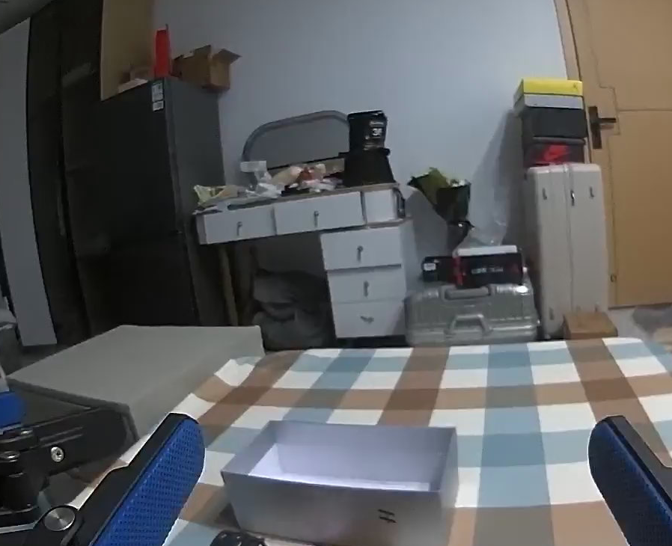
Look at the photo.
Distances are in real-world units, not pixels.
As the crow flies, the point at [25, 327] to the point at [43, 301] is 0.33 m.
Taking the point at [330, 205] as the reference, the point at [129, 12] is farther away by 0.43 m.
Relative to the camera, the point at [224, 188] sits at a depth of 2.29 m.
